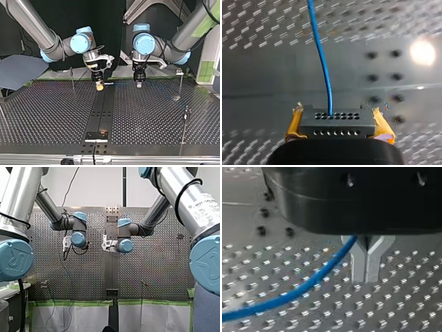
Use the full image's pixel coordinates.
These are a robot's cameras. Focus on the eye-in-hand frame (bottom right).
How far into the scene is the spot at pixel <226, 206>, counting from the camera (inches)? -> 15.0in.
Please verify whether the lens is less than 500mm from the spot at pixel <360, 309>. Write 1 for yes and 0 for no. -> 1
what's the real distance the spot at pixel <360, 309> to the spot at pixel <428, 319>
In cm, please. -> 6.4cm.
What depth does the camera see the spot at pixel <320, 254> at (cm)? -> 34.1cm.
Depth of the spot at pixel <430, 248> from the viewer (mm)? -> 364mm.
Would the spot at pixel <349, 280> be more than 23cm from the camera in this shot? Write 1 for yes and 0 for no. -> 1
